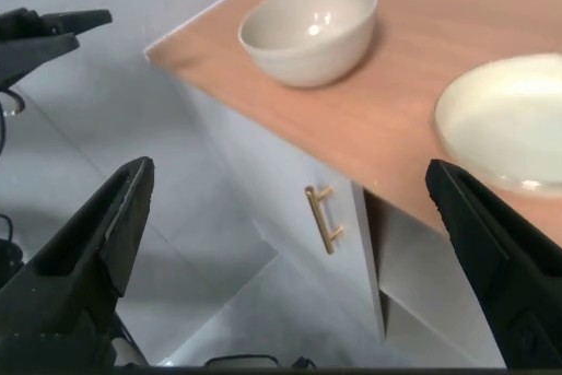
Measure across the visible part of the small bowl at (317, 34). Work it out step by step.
Physical span ≈ 13.9 cm
Endpoints: (238, 34), (372, 34)
Apparent span = 372 - 238 = 134 px
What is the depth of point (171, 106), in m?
0.68
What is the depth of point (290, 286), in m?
1.08
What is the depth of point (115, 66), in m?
0.59
